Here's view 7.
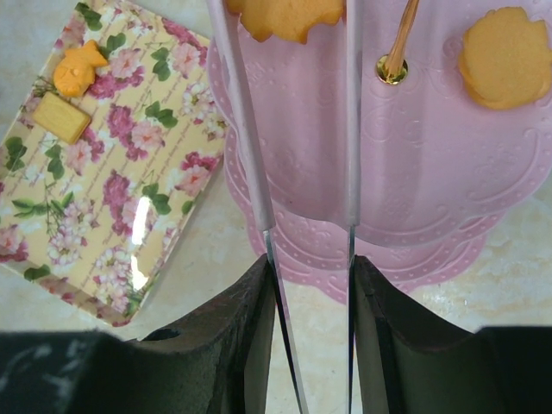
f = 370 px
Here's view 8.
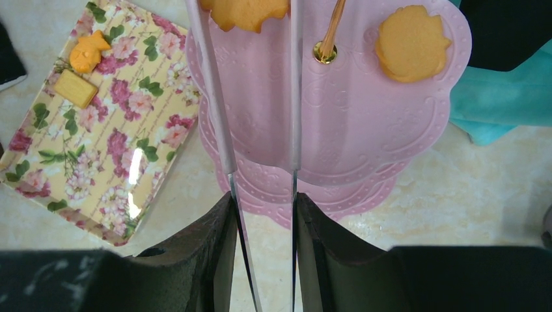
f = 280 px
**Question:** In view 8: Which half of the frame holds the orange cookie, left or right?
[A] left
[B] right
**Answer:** B

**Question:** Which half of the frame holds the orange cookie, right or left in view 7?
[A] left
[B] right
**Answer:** B

